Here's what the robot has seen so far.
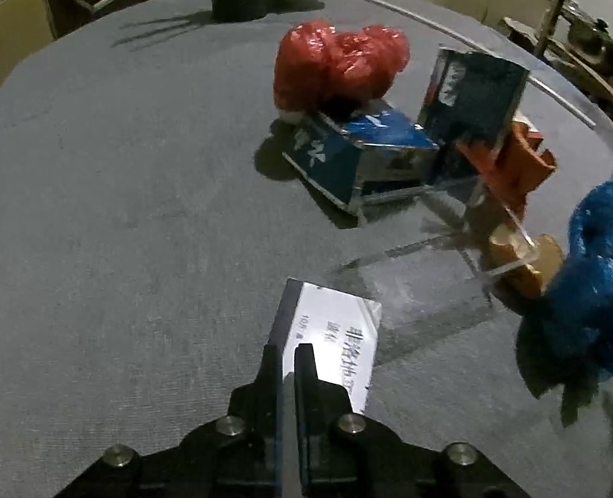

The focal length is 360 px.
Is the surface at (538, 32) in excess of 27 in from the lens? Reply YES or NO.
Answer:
YES.
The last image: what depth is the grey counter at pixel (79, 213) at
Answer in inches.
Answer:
7.3 in.
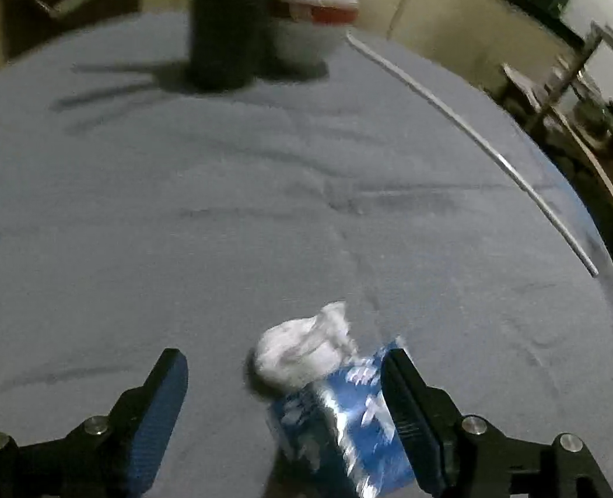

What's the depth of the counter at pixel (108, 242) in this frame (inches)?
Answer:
7.7 in.
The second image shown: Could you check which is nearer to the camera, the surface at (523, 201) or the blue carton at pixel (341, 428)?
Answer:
The blue carton at pixel (341, 428).
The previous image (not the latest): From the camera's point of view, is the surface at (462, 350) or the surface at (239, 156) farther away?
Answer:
The surface at (239, 156).
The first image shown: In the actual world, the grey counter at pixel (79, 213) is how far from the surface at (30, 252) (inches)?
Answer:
1.6 in.
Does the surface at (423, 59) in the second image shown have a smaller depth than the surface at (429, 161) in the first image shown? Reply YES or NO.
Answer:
NO.
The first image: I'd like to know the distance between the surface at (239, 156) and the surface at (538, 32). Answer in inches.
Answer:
59.1 in.
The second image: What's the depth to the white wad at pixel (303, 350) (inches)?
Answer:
6.3 in.
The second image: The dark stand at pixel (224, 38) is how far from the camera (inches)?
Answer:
10.4 in.
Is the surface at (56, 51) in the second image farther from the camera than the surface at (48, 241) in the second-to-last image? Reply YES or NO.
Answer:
YES.
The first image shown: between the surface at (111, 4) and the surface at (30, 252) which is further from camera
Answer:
The surface at (111, 4).
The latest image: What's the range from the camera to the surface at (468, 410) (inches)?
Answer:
8.0 in.
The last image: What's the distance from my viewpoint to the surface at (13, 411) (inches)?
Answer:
5.0 in.
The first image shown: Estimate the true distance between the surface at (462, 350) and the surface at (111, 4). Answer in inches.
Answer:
35.7 in.
